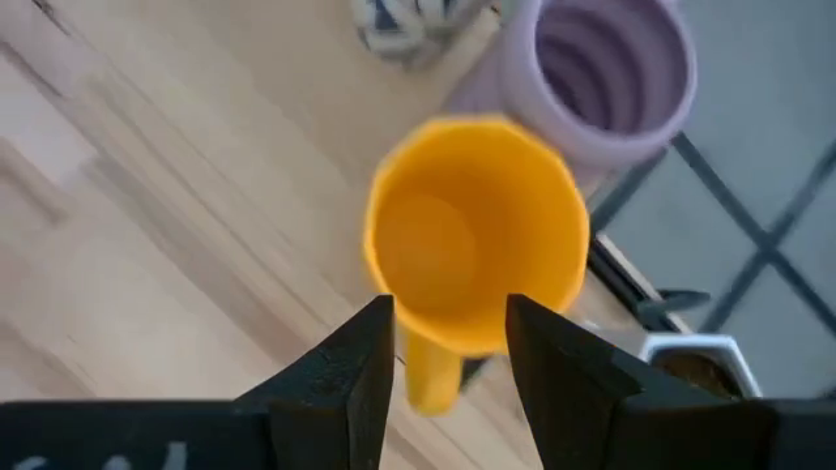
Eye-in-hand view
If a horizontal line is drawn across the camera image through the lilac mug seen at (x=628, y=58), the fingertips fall below it.
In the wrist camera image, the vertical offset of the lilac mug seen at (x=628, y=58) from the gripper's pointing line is 6.5 cm up.
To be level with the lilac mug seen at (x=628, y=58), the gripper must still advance 12.3 cm.
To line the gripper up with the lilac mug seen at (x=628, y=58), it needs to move 9.1 cm right.
